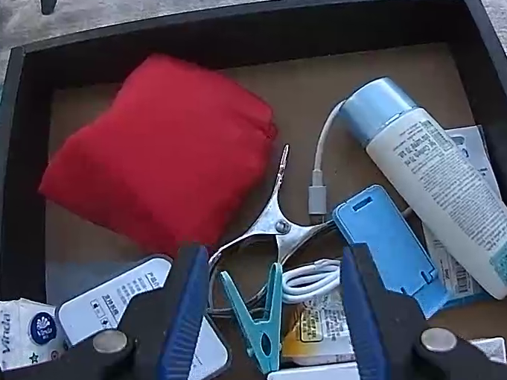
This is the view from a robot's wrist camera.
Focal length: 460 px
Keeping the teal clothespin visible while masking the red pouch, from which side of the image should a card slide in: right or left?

left

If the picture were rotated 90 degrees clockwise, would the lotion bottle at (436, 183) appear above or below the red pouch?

below

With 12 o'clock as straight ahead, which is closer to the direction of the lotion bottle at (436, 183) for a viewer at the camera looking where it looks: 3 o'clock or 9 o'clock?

3 o'clock

